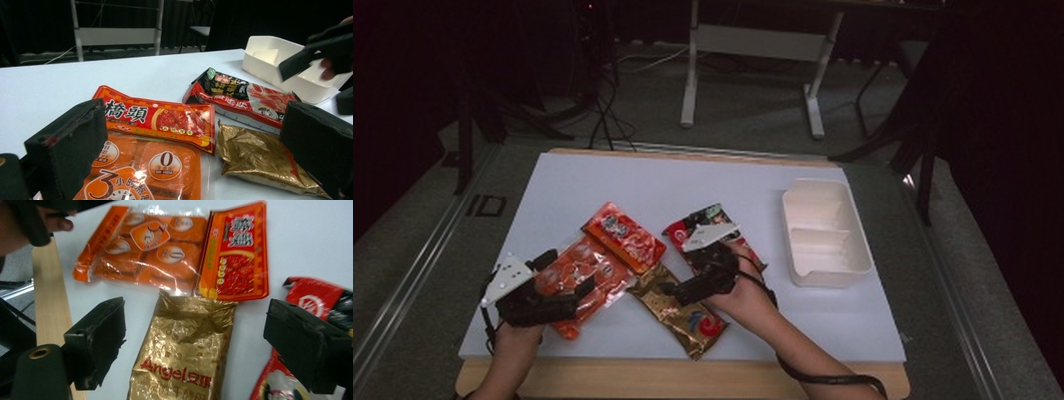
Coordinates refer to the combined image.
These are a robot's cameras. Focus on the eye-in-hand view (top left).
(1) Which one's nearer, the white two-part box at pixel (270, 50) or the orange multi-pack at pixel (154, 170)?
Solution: orange multi-pack
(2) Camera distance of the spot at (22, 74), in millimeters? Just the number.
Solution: 333
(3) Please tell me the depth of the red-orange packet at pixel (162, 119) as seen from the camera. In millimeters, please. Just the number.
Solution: 269
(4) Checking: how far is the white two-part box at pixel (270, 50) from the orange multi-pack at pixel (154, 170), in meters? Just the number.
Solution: 0.507
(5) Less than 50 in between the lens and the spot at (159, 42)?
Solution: No
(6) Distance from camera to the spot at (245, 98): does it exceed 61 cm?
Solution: No
